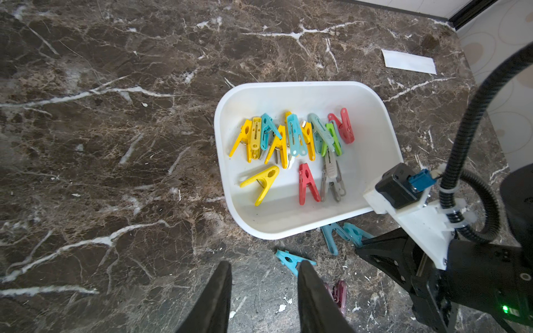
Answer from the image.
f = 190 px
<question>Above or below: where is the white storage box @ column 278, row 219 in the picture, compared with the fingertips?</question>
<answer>Above</answer>
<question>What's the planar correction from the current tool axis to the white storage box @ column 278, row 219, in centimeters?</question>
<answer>2.0 cm to the right, then 8.2 cm down</answer>
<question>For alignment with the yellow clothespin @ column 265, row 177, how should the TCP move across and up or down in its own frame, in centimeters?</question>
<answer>0.2 cm to the right, then 3.5 cm down</answer>
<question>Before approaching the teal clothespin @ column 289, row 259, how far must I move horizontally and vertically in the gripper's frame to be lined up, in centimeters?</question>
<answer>3.4 cm to the right, then 12.3 cm down</answer>
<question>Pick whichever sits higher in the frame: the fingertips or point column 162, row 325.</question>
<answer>The fingertips</answer>
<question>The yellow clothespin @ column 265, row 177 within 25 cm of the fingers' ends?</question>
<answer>Yes</answer>
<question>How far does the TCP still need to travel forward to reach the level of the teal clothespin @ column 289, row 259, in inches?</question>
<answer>Roughly 4.1 in</answer>
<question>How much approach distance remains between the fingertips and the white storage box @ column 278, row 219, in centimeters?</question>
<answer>Roughly 12.9 cm</answer>
